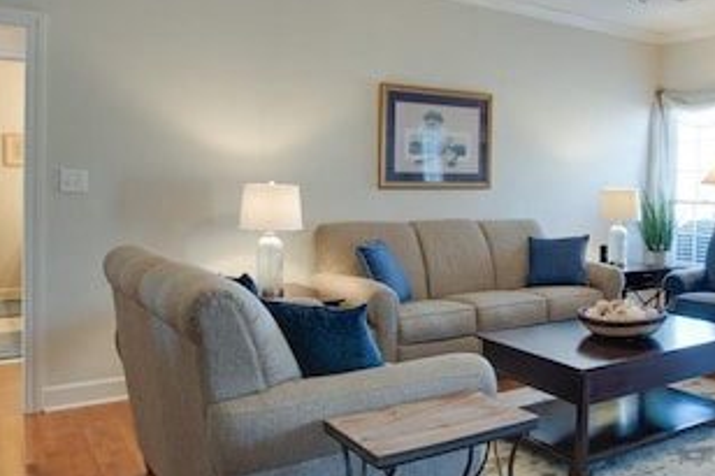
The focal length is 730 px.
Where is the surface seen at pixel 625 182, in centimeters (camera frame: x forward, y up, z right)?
(620, 50, 240)

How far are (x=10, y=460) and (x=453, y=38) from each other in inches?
146

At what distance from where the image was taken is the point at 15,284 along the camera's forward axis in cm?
762

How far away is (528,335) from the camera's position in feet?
11.9

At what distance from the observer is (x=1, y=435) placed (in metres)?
3.87

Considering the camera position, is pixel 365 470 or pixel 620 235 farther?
pixel 620 235

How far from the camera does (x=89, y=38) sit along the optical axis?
13.5 ft

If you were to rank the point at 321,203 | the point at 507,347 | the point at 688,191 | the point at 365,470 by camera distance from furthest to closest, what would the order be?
the point at 688,191
the point at 321,203
the point at 507,347
the point at 365,470

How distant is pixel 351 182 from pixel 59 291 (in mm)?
1825

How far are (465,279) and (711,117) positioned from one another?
273cm

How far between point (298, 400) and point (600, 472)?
1.61m

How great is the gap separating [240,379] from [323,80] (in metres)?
2.99

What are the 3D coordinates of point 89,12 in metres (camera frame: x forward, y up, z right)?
(4.11, 1.21, -1.40)

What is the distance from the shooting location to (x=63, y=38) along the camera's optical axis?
160 inches

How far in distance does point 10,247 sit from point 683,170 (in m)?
6.34

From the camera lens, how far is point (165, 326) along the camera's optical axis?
8.04 ft

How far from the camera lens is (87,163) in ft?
13.7

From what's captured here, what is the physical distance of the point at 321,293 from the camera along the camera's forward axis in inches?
172

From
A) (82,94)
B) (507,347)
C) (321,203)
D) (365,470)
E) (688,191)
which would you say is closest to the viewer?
(365,470)

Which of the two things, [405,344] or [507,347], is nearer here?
[507,347]

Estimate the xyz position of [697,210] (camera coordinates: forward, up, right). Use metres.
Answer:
(5.97, 0.24, 2.97)

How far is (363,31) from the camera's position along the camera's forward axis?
16.1 feet
